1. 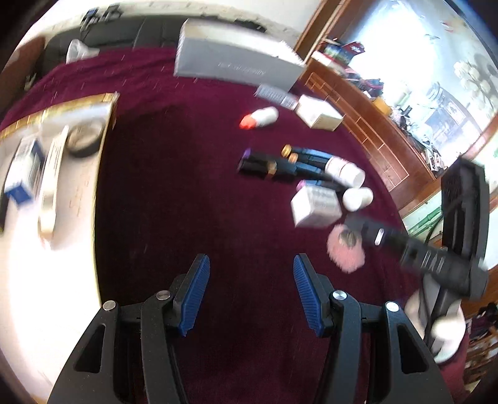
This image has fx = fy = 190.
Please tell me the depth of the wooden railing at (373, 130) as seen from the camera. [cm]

About 77.4 cm.

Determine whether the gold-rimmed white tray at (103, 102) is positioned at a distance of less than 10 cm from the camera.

No.

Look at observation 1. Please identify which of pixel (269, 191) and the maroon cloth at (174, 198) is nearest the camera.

The maroon cloth at (174, 198).

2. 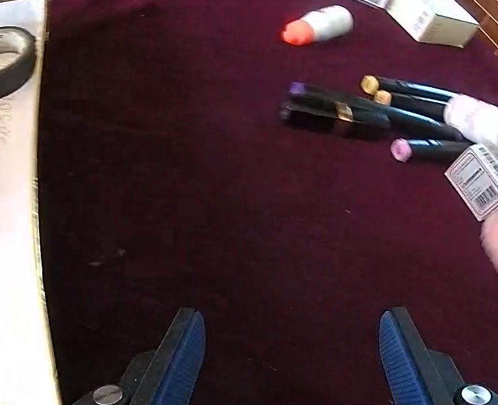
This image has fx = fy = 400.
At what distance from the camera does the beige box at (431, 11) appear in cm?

About 36.6 cm.

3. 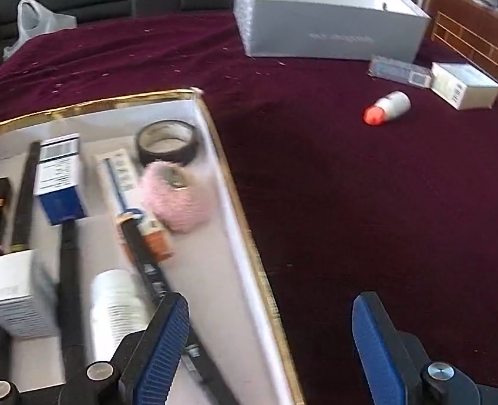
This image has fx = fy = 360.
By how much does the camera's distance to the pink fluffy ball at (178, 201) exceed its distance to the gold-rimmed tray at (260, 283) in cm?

About 6.0 cm.

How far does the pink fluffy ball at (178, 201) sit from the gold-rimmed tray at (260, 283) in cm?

About 9.2 cm.

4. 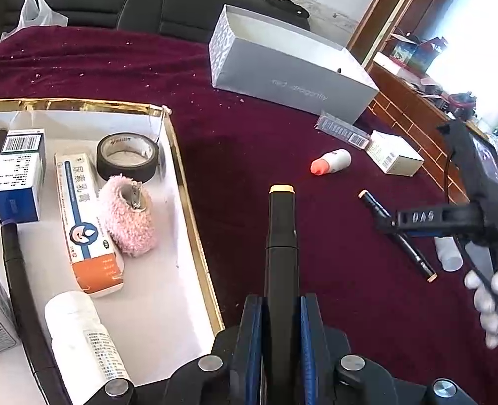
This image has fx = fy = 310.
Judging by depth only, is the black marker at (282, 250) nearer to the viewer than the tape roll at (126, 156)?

Yes.

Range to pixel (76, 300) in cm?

About 13.3 cm.

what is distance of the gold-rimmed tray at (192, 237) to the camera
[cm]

About 18.2 cm.

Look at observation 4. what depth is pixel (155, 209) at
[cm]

About 23.5 cm.

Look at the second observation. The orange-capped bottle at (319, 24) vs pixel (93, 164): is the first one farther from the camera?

Yes.

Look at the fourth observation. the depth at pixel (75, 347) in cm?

About 11.4 cm.

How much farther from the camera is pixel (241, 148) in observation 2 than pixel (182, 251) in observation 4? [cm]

3.6 cm.

